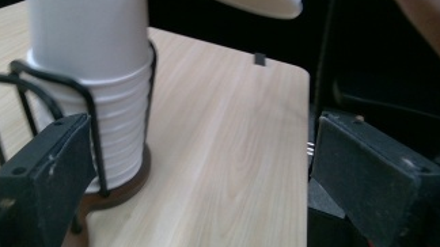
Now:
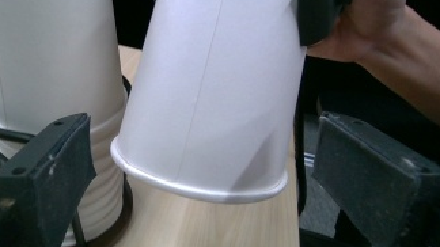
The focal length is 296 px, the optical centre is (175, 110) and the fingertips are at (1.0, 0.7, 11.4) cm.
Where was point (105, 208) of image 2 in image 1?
[127, 158]
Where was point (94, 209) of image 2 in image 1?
[118, 157]
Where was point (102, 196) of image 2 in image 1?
[125, 146]
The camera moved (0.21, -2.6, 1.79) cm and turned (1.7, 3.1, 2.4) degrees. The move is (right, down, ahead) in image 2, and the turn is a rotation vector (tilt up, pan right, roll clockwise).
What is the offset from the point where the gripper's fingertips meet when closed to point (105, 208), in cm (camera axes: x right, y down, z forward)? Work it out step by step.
Match in image 1: (127, 158)
Lens distortion: small
Without the rotation = (127, 158) rotated by (-1.7, -3.1, -2.4) degrees = (112, 170)
Shift in y = 170 − 208 = -38 px
Pixels from centre = 170 − 110 = 60 px
Depth = (focal length × move down − pixels from centre × move ahead) ÷ shift = (296 × (-2.6) − 60 × 1.79) ÷ (-38) = (-769.6 − 107.4) ÷ (-38) = -877 ÷ (-38) = 23.1 cm
Right of the camera = (x − centre x) × depth ÷ focal length = (105 − 175) × 23.1 ÷ 296 = -5.5 cm
Down from the camera = (y − centre y) × depth ÷ focal length = (208 − 110) × 23.1 ÷ 296 = 7.6 cm
Offset = (right, down, depth) − fingertips = (-5.5, 7.6, 23.1) − (1.0, 0.7, 11.4) = (-6.5, 6.9, 11.7) cm
Between the fingers? no
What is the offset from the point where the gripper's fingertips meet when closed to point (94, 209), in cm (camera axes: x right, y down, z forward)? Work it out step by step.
Match in image 1: (118, 157)
Lens distortion: small
Without the rotation = (118, 157) rotated by (-1.7, -3.1, -2.4) degrees = (103, 169)
Shift in y = 169 − 209 = -40 px
Pixels from centre = 169 − 110 = 59 px
Depth = (focal length × move down − pixels from centre × move ahead) ÷ shift = (296 × (-2.6) − 59 × 1.79) ÷ (-40) = (-769.6 − 105.61) ÷ (-40) = -875.21 ÷ (-40) = 21.9 cm
Right of the camera = (x − centre x) × depth ÷ focal length = (94 − 175) × 21.9 ÷ 296 = -6.0 cm
Down from the camera = (y − centre y) × depth ÷ focal length = (209 − 110) × 21.9 ÷ 296 = 7.3 cm
Offset = (right, down, depth) − fingertips = (-6.0, 7.3, 21.9) − (1.0, 0.7, 11.4) = (-7.0, 6.6, 10.5) cm
Between the fingers? no
